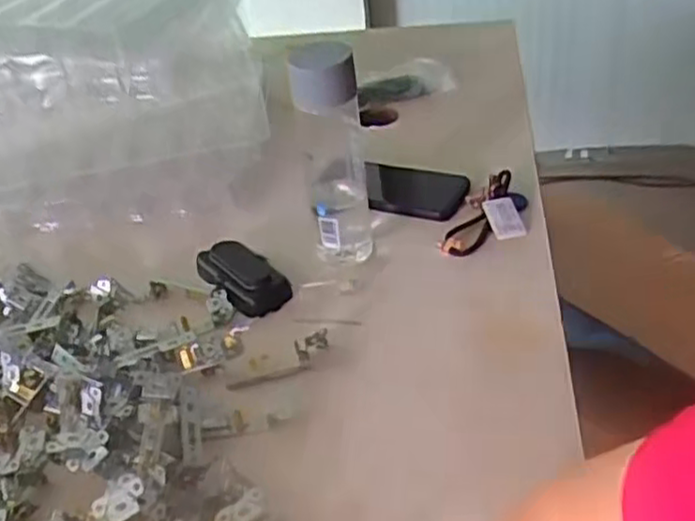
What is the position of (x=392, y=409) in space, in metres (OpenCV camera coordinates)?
(0.035, 0.117, 0.562)

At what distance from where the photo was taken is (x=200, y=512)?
18.87 inches

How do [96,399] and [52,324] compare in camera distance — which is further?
[52,324]

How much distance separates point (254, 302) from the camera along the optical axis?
63.6 centimetres

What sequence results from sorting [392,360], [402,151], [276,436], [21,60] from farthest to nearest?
[402,151]
[21,60]
[392,360]
[276,436]

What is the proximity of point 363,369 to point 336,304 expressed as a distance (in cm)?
7.6

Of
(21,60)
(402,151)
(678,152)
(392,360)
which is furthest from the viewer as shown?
(678,152)

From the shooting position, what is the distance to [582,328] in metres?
1.070

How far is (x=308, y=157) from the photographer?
60.8 centimetres

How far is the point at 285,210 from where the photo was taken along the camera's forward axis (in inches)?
26.92

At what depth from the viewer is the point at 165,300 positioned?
0.671 meters

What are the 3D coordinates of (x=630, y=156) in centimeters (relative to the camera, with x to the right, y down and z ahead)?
(99.0, -36.5, 250.3)

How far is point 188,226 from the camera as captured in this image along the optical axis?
2.506 ft

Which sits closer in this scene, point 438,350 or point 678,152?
point 438,350

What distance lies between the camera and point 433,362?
0.599 metres

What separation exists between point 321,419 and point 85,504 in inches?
7.18

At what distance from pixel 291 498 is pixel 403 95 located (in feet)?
2.181

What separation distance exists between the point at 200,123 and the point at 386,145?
0.328 meters

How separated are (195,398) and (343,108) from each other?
26.6 cm

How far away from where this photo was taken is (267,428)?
0.522 meters

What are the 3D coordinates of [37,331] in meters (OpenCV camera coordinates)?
(-0.268, 0.061, 0.615)

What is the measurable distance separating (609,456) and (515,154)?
2.636ft
